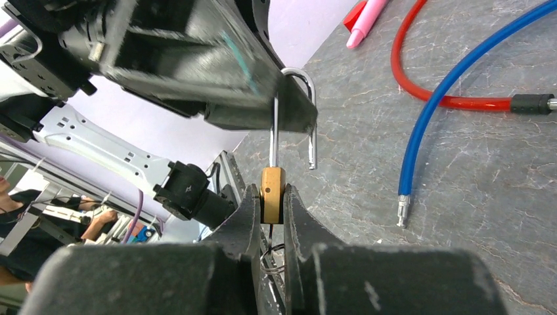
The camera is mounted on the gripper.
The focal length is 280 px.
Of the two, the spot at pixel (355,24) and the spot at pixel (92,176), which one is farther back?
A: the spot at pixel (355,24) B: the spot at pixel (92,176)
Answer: B: the spot at pixel (92,176)
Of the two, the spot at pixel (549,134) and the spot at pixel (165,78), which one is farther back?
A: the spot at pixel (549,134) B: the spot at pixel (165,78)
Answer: A: the spot at pixel (549,134)
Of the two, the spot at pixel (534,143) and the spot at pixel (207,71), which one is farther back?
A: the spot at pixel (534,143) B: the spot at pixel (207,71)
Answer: A: the spot at pixel (534,143)
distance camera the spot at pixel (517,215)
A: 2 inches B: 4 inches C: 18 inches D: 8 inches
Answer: D: 8 inches
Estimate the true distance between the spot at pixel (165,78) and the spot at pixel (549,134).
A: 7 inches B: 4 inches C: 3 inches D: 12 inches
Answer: D: 12 inches
